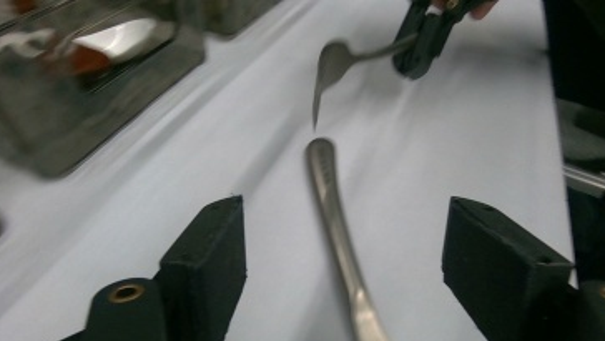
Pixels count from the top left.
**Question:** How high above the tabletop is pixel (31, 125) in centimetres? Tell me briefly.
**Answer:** Its height is 3.5 cm.

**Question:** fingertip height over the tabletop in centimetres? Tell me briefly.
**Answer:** The tips are 6.4 cm up.

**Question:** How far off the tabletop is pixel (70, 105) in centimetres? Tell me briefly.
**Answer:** It's 3.3 cm up.

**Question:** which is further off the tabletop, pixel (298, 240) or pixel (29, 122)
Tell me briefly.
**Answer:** Pixel (29, 122) is higher.

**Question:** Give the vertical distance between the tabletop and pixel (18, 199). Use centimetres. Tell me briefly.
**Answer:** It's 0.0 cm up.

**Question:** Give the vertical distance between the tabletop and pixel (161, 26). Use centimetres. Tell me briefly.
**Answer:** Its height is 3.5 cm.

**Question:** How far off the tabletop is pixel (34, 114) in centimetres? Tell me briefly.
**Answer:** It's 4.0 cm up.

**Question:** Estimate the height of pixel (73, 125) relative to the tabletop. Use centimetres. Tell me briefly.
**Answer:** It's 2.4 cm up.

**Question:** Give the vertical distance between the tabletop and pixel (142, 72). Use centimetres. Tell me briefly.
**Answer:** It's 2.4 cm up.

